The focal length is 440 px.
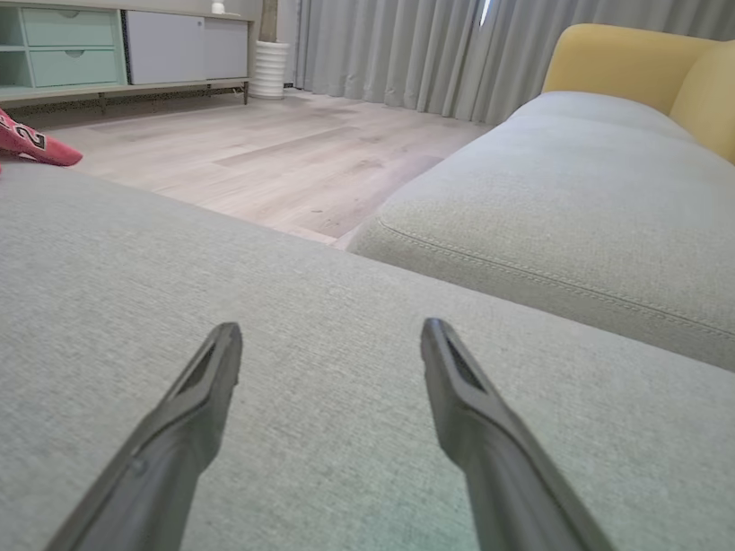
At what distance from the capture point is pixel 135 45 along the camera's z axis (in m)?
2.025

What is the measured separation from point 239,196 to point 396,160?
92.1cm

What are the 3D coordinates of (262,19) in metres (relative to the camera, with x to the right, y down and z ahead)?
(-0.721, -1.755, 3.041)

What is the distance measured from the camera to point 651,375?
0.224 m

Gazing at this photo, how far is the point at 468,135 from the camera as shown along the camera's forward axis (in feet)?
9.633

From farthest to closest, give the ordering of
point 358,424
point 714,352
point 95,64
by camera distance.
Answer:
point 95,64 → point 714,352 → point 358,424

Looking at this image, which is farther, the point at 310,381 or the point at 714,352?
the point at 714,352

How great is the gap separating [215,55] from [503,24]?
76.56 inches

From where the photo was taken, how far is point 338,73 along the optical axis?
3693mm

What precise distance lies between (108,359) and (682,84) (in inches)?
105.81

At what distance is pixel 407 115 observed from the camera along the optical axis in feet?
10.844

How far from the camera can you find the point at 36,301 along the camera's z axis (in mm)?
184

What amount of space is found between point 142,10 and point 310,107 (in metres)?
1.271

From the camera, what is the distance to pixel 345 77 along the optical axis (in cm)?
370.1

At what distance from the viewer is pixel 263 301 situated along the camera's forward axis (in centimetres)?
21.2

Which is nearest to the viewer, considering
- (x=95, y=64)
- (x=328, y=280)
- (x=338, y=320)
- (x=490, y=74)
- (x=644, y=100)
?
(x=338, y=320)

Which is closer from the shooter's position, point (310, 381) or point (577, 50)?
point (310, 381)

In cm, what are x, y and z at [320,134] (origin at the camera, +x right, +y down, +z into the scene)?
(-25.5, -75.9, 240.7)

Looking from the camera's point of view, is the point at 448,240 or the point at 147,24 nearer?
the point at 448,240

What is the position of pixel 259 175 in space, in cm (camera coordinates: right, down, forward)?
(-40.8, -37.8, 166.0)

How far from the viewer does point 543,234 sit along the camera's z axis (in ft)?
1.474

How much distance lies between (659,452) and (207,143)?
2.076 meters

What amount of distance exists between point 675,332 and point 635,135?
0.883m
